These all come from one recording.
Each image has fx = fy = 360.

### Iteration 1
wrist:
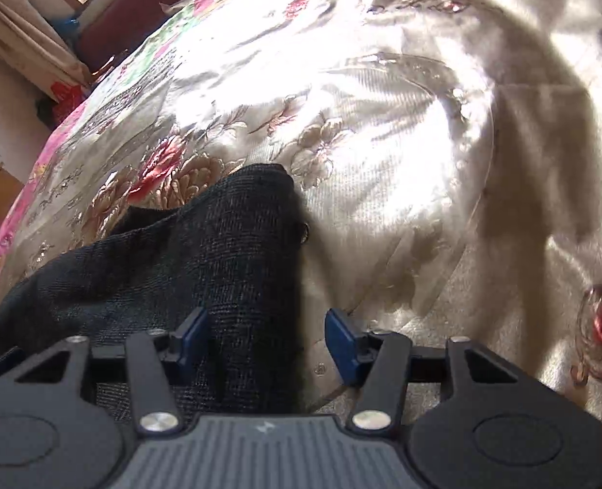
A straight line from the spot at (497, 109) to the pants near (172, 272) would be 20.0 centimeters long.
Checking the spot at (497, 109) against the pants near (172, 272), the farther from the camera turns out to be the pants near (172, 272).

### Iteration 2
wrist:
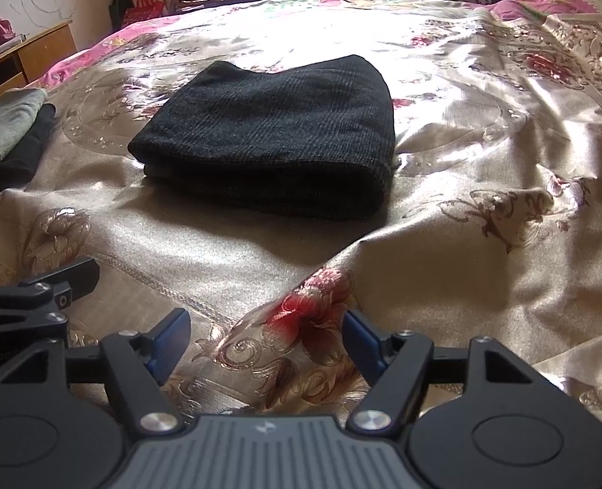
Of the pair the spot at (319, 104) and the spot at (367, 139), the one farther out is the spot at (319, 104).
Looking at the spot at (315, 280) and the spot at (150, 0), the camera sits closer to the spot at (315, 280).

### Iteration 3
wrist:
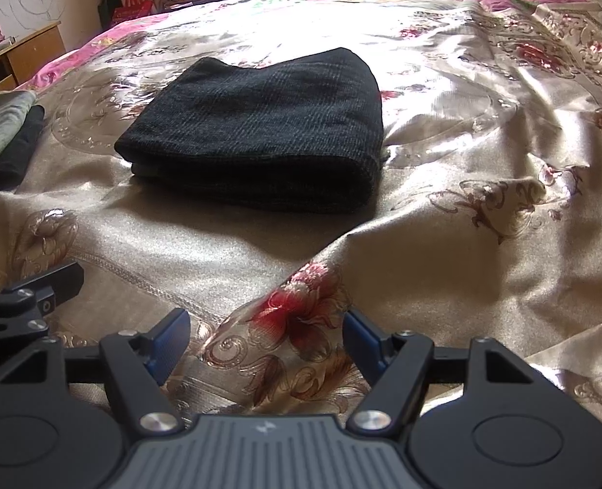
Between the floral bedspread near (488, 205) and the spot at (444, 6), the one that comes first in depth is the floral bedspread near (488, 205).
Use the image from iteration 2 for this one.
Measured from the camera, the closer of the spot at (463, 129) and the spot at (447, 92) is the spot at (463, 129).
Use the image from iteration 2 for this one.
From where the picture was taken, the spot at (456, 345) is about 17.7 centimeters away.
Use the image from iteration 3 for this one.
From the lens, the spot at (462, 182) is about 23.7 centimeters away.
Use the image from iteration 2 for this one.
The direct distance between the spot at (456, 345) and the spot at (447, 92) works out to 34.2 centimeters.
